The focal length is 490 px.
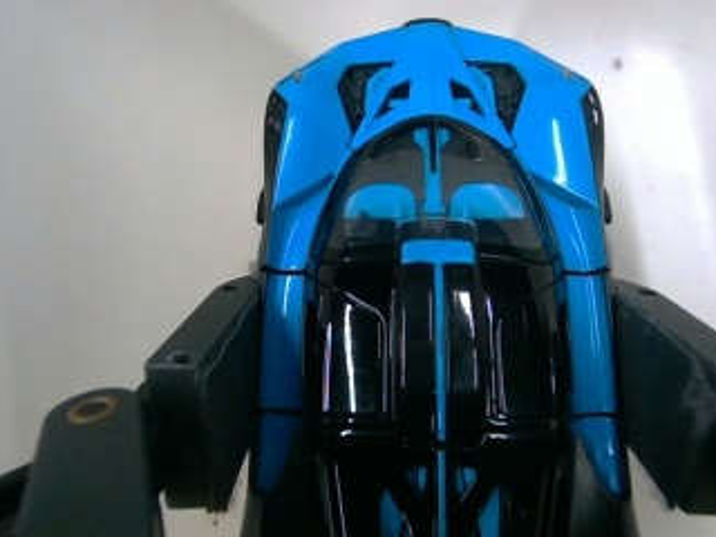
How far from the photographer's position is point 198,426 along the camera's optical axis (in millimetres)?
68

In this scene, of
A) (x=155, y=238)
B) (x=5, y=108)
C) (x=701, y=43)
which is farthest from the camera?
(x=5, y=108)

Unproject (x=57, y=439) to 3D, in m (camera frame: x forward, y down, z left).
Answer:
(0.060, 0.021, 0.036)

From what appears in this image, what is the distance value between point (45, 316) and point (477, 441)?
0.22m

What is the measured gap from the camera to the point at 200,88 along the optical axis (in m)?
0.21

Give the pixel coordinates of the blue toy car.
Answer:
[435,278]

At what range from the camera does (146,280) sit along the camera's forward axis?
0.695 ft

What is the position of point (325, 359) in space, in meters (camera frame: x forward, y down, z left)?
(0.084, 0.016, 0.005)

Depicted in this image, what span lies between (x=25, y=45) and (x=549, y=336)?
27.3 centimetres

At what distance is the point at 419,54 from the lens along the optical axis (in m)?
0.09

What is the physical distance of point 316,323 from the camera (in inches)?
3.39

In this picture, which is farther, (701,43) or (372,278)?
(701,43)

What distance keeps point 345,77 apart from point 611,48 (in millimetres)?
128

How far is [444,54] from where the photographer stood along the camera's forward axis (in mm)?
94

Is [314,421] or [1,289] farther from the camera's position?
[1,289]

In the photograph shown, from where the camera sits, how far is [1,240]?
0.23 metres

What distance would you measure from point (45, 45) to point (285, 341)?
0.23m

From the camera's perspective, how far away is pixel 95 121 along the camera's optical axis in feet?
0.74
